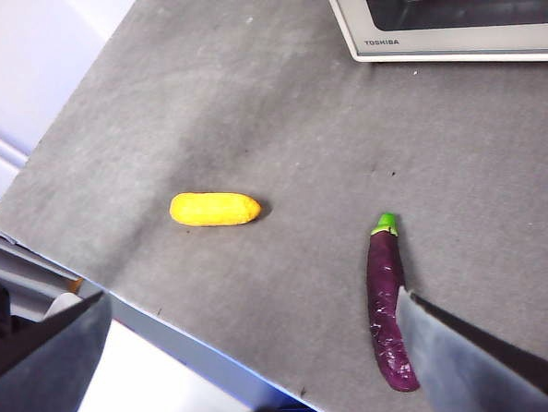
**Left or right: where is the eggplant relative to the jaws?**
right

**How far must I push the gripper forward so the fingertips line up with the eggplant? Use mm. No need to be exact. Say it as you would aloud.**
two hundred twenty-three millimetres

